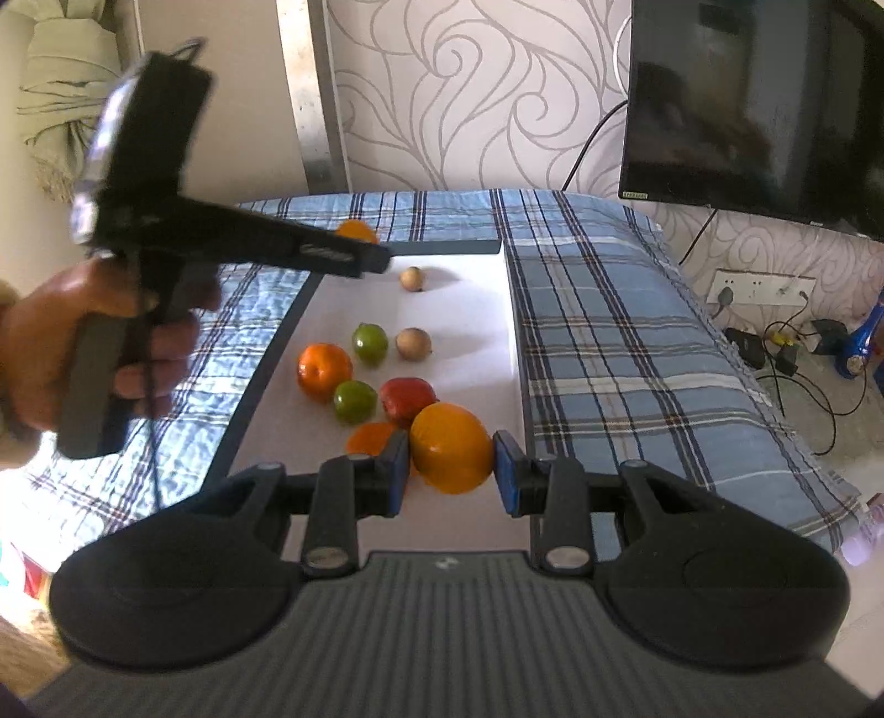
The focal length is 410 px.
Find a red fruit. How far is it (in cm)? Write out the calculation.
Position in the image: (406, 397)
Edge pixels: (386, 415), (424, 380)
Apparent span = √((424 - 386)² + (415 - 380)²) = 52 px
True span ≈ 3.1 cm
Depth = focal length · true span / apparent span = 410 · 3.1 / 52 = 24.4 cm
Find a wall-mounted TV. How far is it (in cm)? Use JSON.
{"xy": [756, 108], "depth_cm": 43.6}
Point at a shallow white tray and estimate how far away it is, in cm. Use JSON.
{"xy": [464, 307], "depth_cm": 35.6}
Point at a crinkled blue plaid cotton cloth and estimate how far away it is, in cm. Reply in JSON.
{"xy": [633, 372], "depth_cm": 28.9}
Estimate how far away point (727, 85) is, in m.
0.425
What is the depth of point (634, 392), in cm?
27.0
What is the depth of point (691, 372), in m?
0.283
